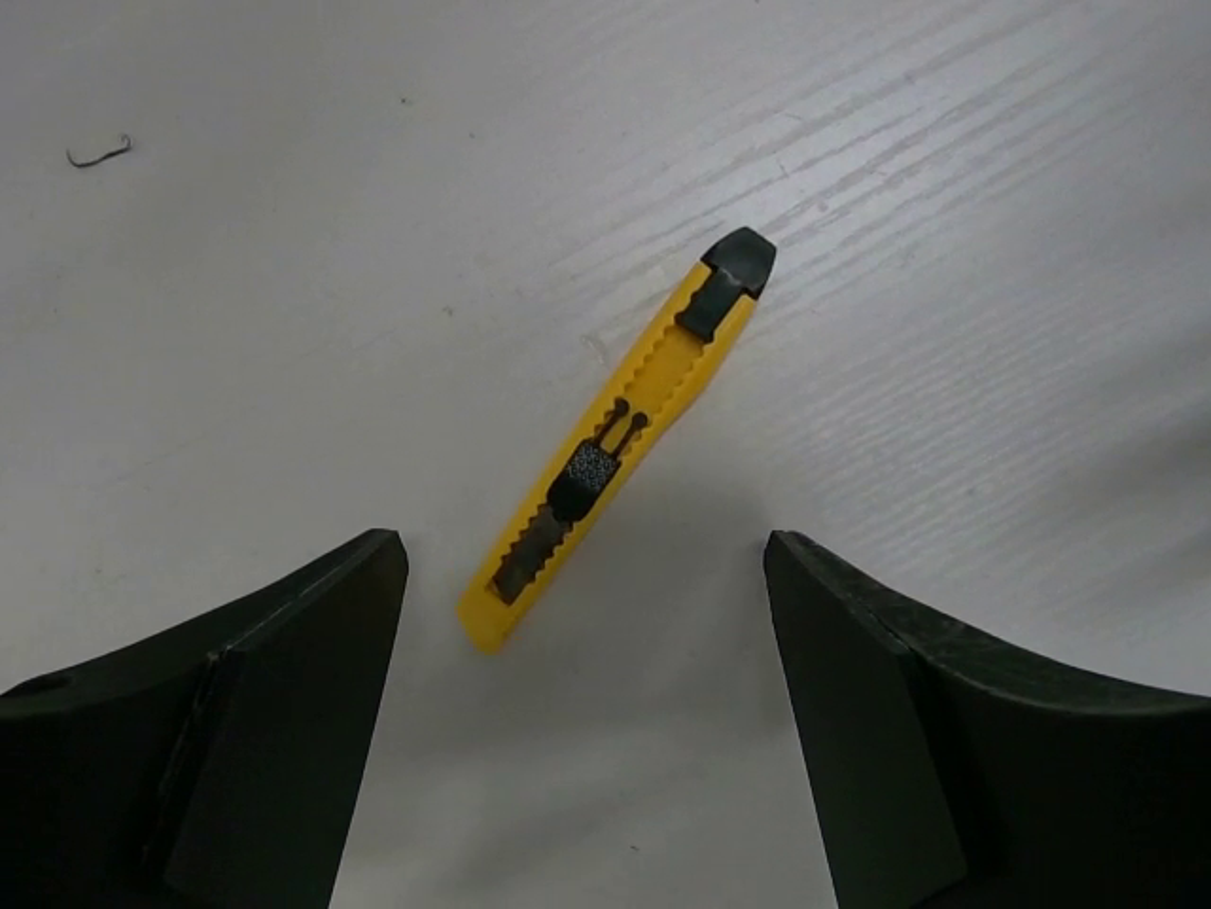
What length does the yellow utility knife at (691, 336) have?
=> 10.2 cm
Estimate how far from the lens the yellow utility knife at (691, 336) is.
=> 14.6 cm
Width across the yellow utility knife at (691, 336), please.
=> 1.5 cm
